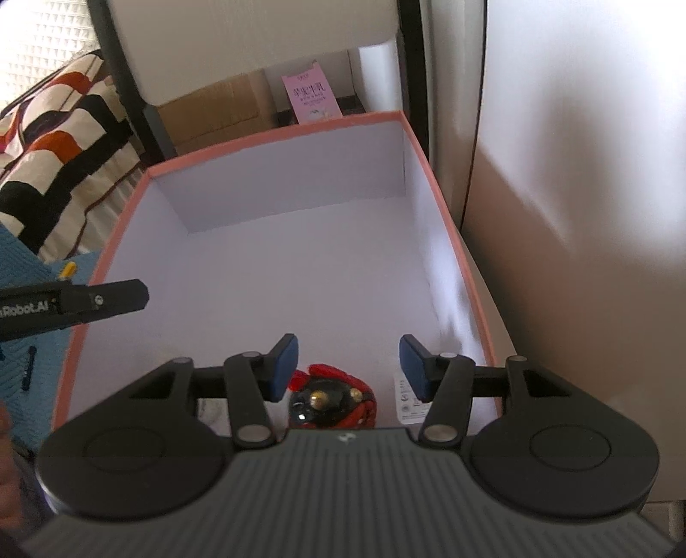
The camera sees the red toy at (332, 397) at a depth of 17.5 cm.
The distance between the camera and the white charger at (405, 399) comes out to 19.3 cm.
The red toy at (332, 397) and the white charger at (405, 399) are 5.1 cm apart.
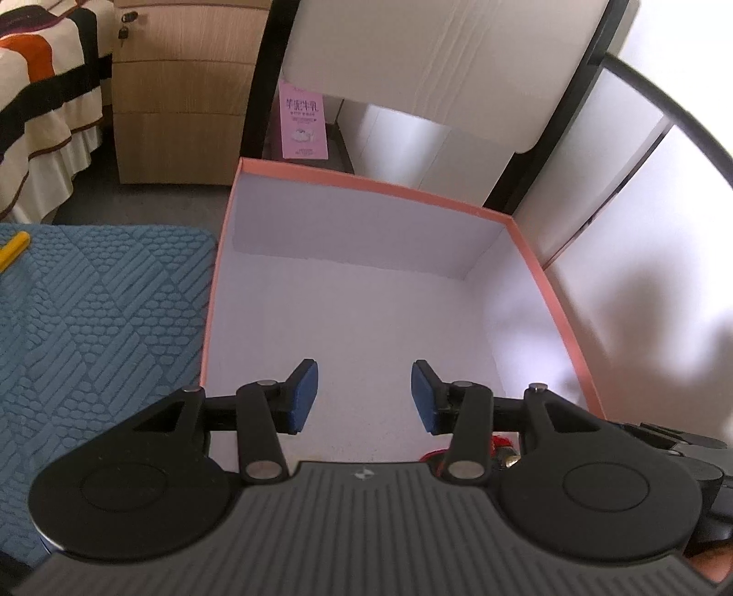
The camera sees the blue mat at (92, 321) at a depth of 24.6 cm.
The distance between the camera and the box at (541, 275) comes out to 32.5 cm.
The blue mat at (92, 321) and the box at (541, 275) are 45.3 cm apart.
